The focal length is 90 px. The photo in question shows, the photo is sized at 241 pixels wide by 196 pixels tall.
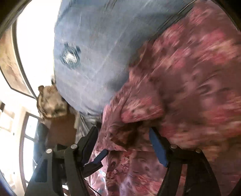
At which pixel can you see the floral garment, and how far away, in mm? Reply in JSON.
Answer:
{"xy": [173, 93], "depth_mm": 118}

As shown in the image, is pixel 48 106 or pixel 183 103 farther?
pixel 48 106

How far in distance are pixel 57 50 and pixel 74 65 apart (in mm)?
136

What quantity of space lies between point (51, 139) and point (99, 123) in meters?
0.515

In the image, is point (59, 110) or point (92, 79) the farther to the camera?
point (59, 110)

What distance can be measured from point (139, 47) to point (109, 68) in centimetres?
12.9

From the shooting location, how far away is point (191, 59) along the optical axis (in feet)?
0.311

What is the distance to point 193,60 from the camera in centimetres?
9.1

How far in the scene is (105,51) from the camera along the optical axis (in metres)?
0.256

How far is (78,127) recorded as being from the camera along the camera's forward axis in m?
0.665

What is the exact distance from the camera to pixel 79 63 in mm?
327

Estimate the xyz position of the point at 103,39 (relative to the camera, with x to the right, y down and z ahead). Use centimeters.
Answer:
(-5.4, -18.7, 22.5)

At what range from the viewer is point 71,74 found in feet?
1.311

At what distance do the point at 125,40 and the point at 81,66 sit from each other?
0.219 m

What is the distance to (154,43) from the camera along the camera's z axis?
166mm

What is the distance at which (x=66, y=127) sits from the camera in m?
0.691

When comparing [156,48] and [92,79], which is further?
[92,79]

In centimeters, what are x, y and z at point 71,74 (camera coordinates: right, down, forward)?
(-25.1, -14.2, 40.2)
